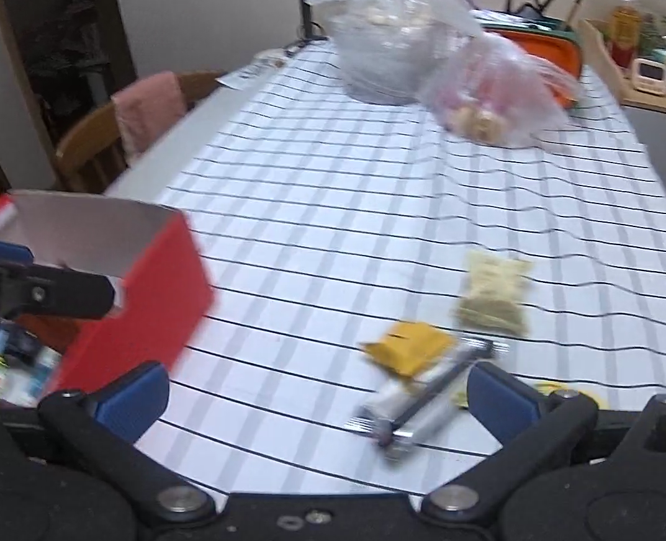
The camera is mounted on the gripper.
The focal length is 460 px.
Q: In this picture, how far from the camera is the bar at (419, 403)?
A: 12.4 inches
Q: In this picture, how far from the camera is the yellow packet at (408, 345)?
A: 13.8 inches
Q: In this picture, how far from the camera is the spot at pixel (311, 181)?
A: 22.9 inches
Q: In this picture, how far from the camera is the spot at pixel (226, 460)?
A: 12.6 inches
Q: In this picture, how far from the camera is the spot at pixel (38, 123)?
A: 74.8 inches
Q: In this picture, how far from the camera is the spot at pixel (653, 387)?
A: 12.3 inches
